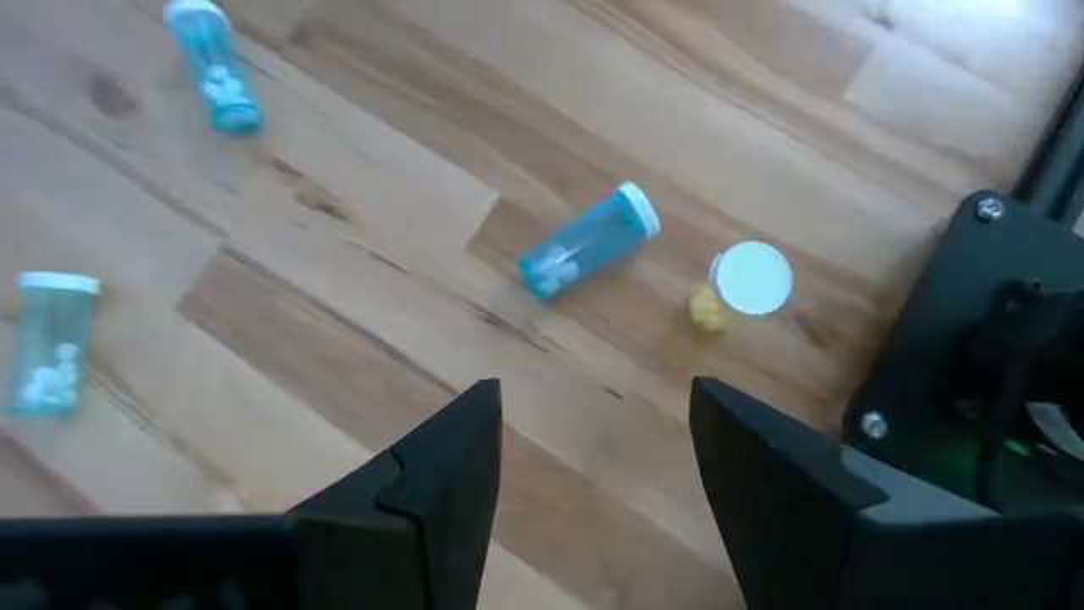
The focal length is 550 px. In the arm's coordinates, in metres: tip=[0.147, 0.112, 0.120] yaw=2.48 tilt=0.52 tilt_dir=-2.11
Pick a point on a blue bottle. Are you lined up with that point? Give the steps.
Blue bottle: pixel (600, 238)
Where the gripper would land: (599, 395)
Error right in the picture ≈ 0.001 m
Error up in the picture ≈ 0.068 m
Picture right, in the arm's axes = (cos(yaw), sin(yaw)) = (cos(2.48), sin(2.48)) = (-0.789, 0.614)
Picture up, in the arm's axes = (-sin(yaw), cos(yaw)) = (-0.614, -0.789)
Move = error right × picture right + error up × picture up = 0.001 × (-0.789, 0.614) + 0.068 × (-0.614, -0.789) = (-0.043, -0.053) m
New position = tip + move = (0.147, 0.112) + (-0.043, -0.053) = (0.104, 0.059) m
Length of the move = √((-0.043)² + (-0.053)²) = 0.068 m
Lined up (within 0.02 m)? 0.068 ≥ 0.02, so no
